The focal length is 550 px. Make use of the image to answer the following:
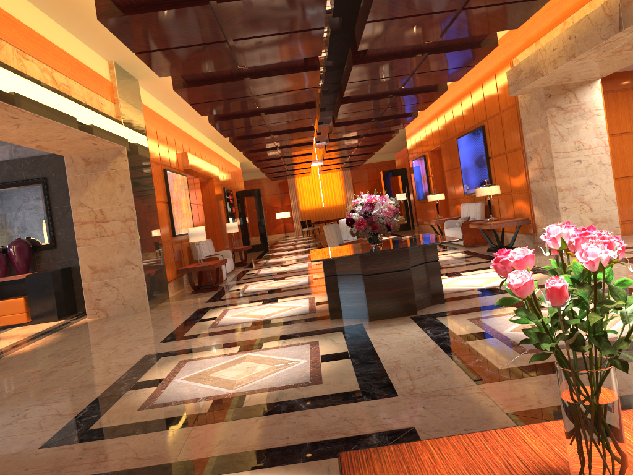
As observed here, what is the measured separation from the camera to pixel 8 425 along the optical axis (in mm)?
3996

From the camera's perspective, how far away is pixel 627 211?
10.1m

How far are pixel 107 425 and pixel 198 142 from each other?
519 inches

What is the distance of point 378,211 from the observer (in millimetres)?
6288

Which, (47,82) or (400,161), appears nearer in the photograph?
(47,82)

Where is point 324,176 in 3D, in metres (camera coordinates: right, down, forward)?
(0.51, -2.38, 33.44)

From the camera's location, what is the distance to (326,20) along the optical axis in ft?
28.0

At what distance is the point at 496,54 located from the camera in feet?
34.8

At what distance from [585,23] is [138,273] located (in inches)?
295

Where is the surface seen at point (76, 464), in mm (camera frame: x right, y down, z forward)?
(-1364, 1415, 3111)

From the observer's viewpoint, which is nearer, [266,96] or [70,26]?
[70,26]

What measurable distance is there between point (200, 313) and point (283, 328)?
7.78ft

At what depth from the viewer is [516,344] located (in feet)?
13.9

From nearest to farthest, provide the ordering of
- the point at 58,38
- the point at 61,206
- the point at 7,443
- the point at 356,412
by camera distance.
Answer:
the point at 356,412
the point at 7,443
the point at 58,38
the point at 61,206

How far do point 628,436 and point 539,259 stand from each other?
7.72 metres

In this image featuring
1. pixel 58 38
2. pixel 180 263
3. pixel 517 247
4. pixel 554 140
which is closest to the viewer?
pixel 58 38

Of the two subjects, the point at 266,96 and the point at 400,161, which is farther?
the point at 400,161

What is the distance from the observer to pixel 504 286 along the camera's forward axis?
22.3 ft

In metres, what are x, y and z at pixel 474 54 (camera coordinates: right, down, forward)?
(2.41, -2.46, 8.35)

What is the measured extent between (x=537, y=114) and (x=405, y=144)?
66.8 ft

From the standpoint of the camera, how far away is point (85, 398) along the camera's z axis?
4.43 meters

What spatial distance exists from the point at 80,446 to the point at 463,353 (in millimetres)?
2738

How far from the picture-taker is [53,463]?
10.4 ft
